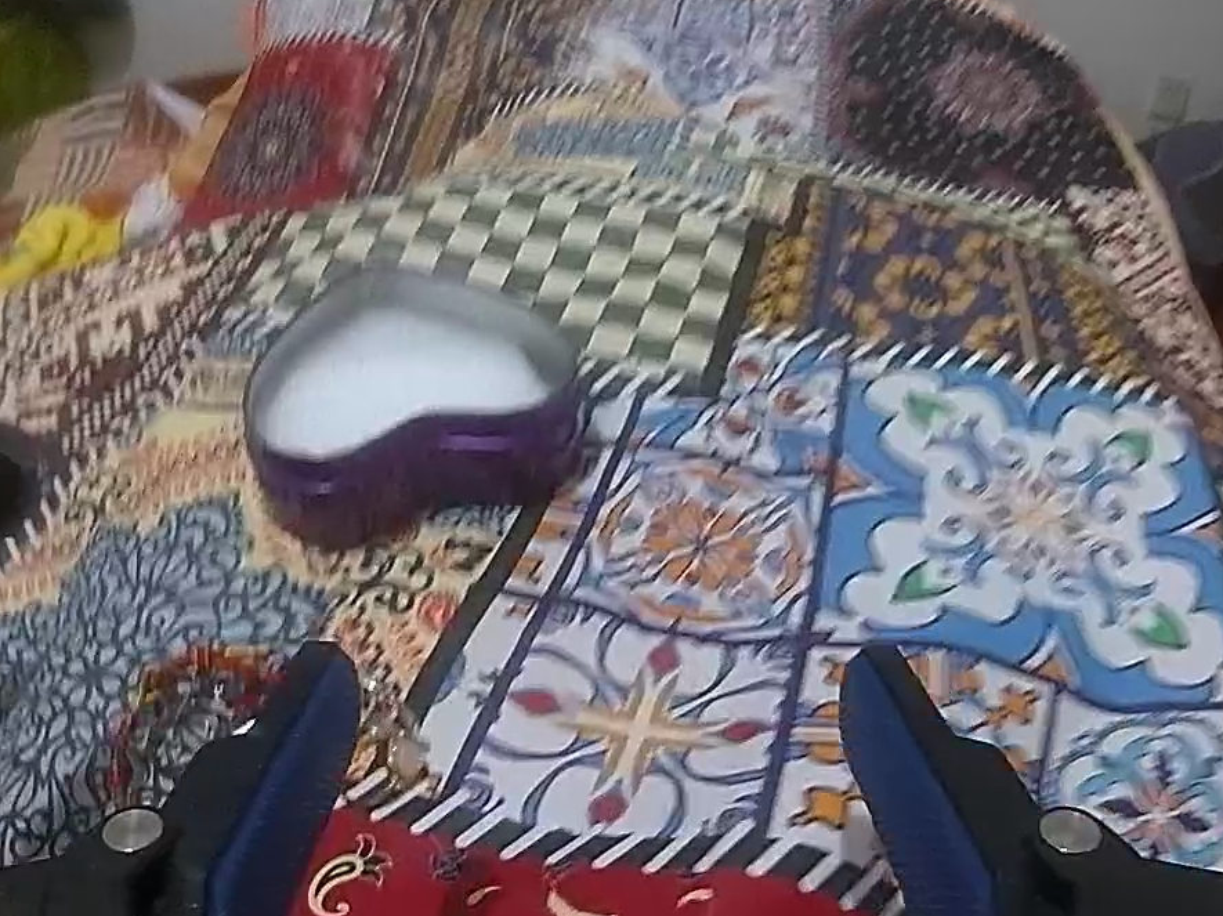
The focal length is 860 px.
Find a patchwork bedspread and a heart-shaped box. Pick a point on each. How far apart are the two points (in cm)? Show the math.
Patchwork bedspread: pixel (1020, 502), depth: about 24.0 cm
Heart-shaped box: pixel (412, 433), depth: about 22.8 cm
Gap in the image plane: about 18.2 cm
Depth gap = 24.0 - 22.8 = 1.2 cm
Distance = sqrt(gap in the image plane^2 + depth gap^2) = sqrt(18.2^2 + 1.2^2) = 18.2 cm
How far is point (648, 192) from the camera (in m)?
0.358
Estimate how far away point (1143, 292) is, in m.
0.436
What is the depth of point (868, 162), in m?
0.563
